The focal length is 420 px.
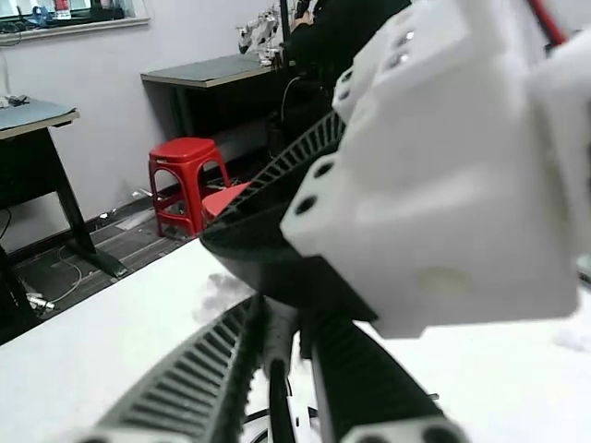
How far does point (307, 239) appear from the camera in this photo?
0.334ft

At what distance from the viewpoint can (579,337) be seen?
379 millimetres

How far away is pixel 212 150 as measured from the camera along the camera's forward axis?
1.66 m

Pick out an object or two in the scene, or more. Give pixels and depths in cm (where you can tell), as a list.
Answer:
- red stool (188, 156): 159.0 cm
- black cable (276, 388)

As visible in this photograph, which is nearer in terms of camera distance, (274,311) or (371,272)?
(371,272)

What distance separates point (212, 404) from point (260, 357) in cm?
3.1

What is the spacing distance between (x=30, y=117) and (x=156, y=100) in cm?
63.7

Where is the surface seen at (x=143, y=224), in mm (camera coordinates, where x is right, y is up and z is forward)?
(-703, -12, 1924)

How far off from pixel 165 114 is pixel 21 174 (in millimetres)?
742

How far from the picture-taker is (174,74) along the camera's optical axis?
171.4cm

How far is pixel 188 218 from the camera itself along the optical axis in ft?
5.53

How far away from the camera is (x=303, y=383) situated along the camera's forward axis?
1.173ft

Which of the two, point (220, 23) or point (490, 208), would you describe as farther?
point (220, 23)

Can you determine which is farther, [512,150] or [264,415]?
[264,415]

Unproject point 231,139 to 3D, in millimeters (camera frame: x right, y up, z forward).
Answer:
(-315, 400, 2021)

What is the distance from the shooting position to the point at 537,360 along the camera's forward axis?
36.1 centimetres

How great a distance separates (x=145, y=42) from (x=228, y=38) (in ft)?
1.35

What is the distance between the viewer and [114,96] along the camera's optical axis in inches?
67.07
